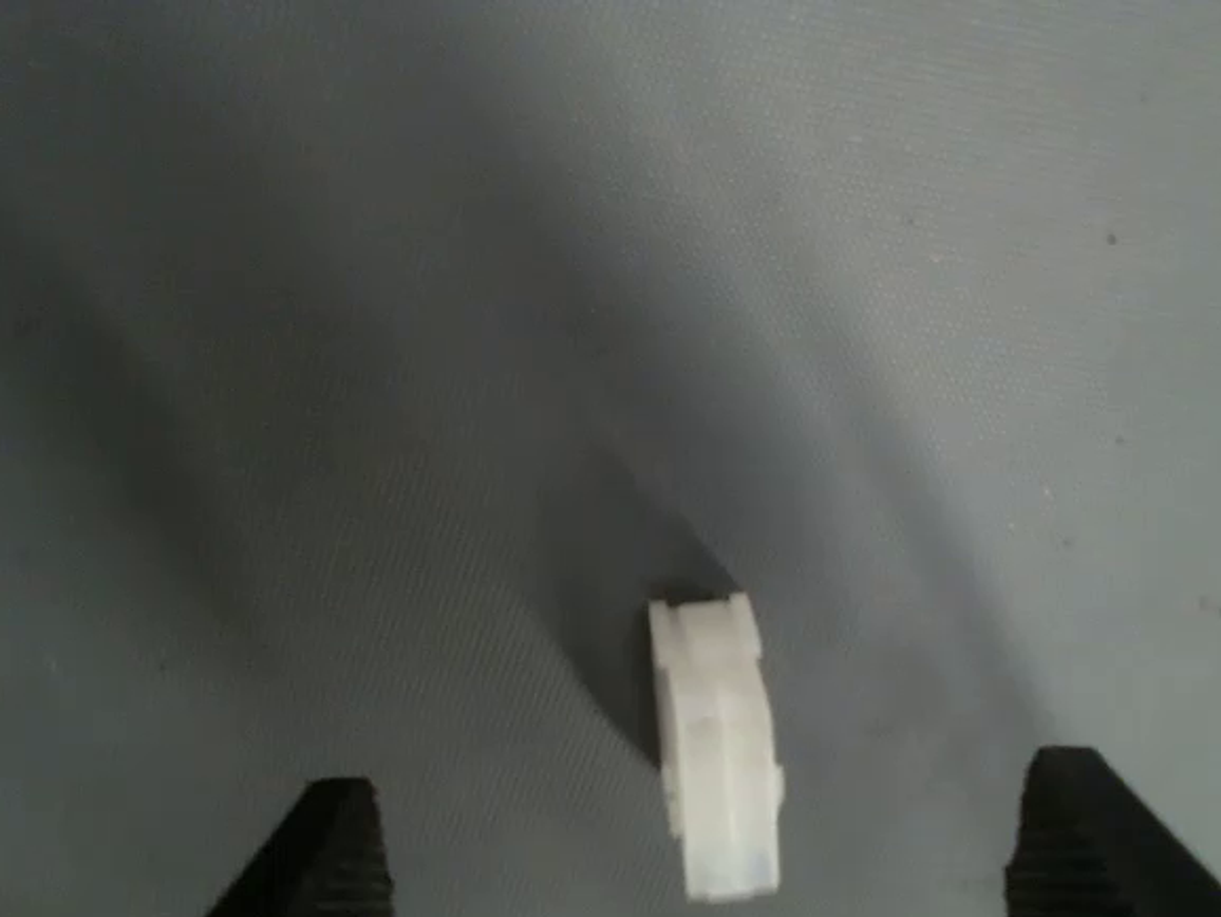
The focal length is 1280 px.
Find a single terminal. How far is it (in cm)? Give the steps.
Position in the image: (717, 742)
Endpoints: (703, 600), (735, 898)
Size in pixels = √((735 - 703)² + (898 - 600)²) = 300 px
Actual size ≈ 3.2 cm
Depth = focal length × actual size / size in pixels = 1280 × 3.2 / 300 = 13.7 cm
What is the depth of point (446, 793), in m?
0.157
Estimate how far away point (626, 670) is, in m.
0.152
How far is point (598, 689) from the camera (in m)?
0.153
